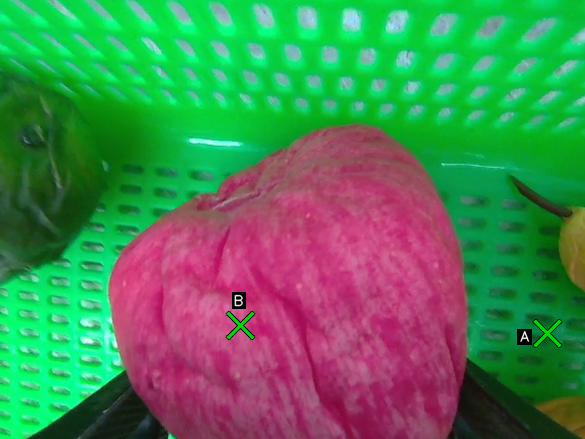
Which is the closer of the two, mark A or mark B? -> mark B
